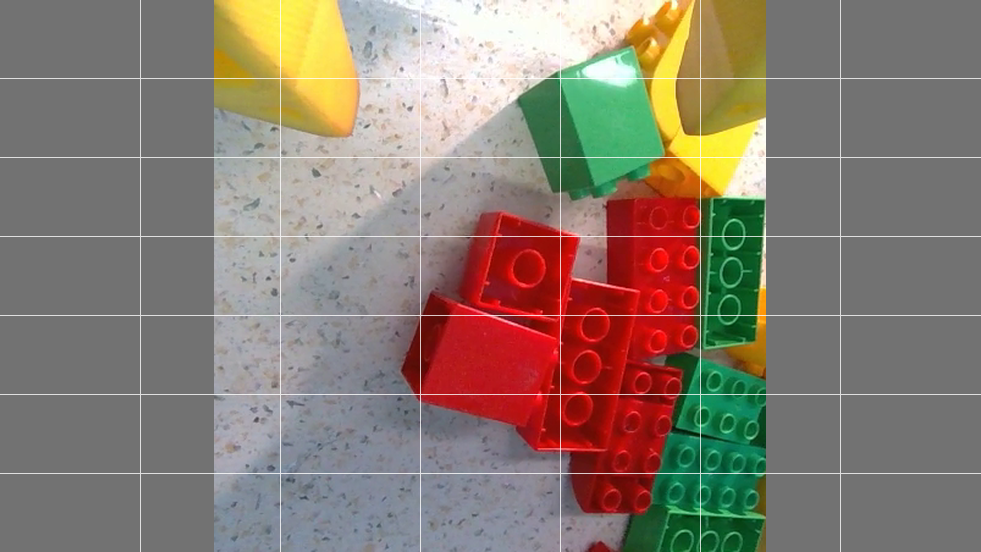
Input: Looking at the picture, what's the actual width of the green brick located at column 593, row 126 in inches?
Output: approx. 1.7 inches
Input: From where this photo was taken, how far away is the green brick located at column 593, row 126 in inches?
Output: approx. 6.1 inches
